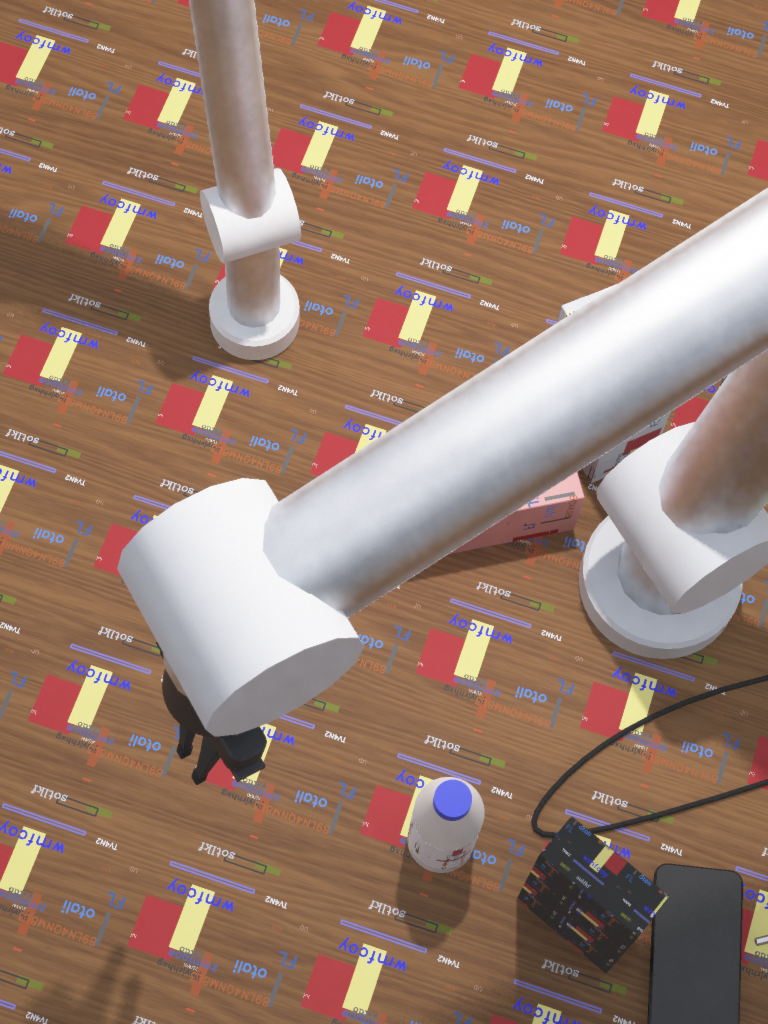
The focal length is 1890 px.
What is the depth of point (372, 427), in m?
1.752
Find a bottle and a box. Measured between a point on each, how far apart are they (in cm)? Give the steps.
Bottle: pixel (445, 824), depth ≈ 148.8 cm
Box: pixel (590, 895), depth ≈ 142.5 cm
Offset in the image plane ≈ 11.6 cm
Depth offset = 148.8 - 142.5 = 6.3 cm
Total distance = √(offset in the image plane² + depth offset²) = √(11.6² + 6.3²) = 13.2 cm
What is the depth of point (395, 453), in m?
1.125
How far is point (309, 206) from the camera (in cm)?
184.4
